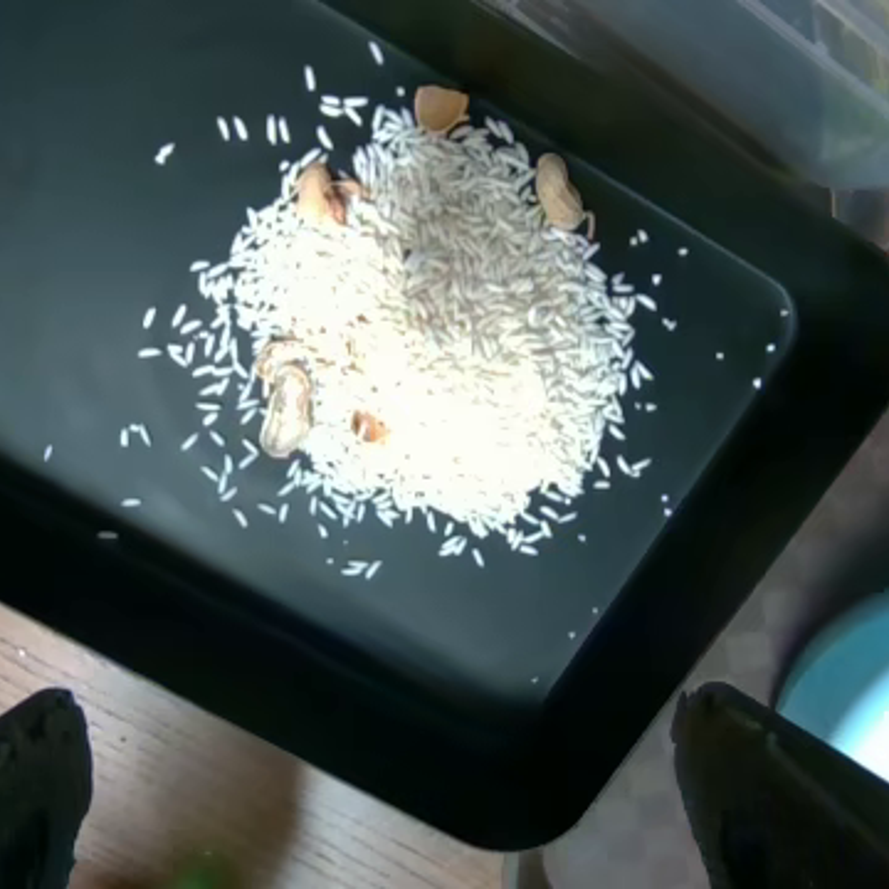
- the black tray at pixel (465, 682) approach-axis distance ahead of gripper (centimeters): 13
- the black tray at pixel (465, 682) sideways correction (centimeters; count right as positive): +3
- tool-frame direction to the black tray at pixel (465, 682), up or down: down
